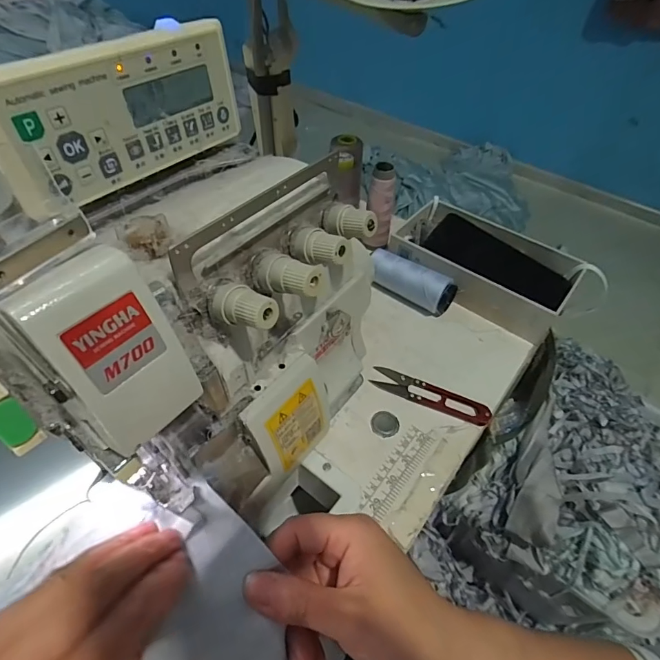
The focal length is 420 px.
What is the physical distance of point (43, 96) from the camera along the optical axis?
0.206 meters

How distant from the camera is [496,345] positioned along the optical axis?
1.594ft

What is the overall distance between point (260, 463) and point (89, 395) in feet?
0.513

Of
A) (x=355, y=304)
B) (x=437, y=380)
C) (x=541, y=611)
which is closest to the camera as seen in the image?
(x=355, y=304)

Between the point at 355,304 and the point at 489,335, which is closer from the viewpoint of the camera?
the point at 355,304

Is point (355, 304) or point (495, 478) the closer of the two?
point (355, 304)

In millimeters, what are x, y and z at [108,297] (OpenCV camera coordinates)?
(-89, -13, 170)

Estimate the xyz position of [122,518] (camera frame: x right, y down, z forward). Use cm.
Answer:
(-11.5, 10.5, 23.6)

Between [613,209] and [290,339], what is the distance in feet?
8.101

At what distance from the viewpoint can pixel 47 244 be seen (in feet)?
0.552

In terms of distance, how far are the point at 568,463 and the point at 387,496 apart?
55.7cm

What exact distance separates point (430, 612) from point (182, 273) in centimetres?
22.7

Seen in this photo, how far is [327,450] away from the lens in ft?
1.257

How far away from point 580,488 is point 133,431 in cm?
77.8

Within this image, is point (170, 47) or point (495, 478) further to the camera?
point (495, 478)

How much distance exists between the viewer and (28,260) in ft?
0.539

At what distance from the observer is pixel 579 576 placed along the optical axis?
0.714m

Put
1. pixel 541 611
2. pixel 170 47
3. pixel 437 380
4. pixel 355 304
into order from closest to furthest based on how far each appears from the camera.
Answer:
pixel 170 47 → pixel 355 304 → pixel 437 380 → pixel 541 611

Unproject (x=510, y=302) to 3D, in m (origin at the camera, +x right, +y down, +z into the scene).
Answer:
(0.200, -0.030, 0.469)

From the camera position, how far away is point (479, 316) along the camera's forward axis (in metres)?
0.500

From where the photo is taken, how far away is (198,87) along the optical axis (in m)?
0.269

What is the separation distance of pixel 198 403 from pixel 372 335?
26.0 centimetres

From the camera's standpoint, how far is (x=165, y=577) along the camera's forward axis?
203 millimetres
